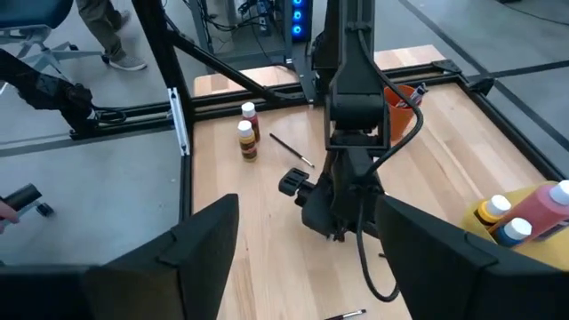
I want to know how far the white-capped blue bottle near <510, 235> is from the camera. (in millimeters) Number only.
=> 427
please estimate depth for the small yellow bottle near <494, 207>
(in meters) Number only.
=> 0.444
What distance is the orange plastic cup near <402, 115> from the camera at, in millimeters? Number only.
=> 594
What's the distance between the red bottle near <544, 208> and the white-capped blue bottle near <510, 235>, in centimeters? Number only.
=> 5.8
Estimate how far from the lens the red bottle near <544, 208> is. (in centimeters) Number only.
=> 40.3
